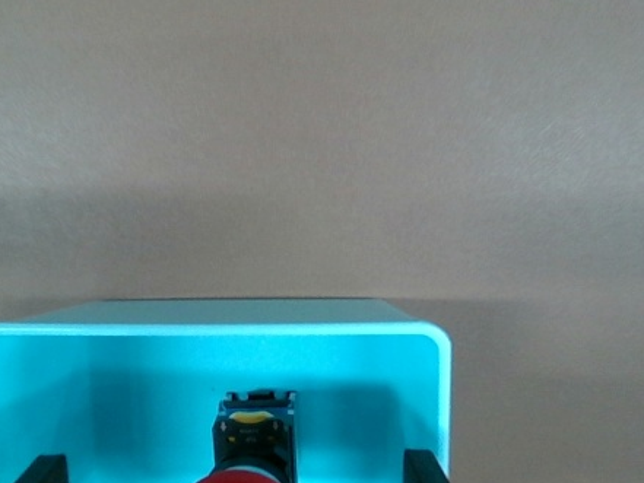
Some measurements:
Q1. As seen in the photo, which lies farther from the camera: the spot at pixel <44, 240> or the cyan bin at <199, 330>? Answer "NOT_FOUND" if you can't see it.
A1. the spot at pixel <44, 240>

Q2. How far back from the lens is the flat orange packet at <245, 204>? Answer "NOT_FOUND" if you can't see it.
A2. NOT_FOUND

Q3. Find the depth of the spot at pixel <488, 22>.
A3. around 22.2 cm

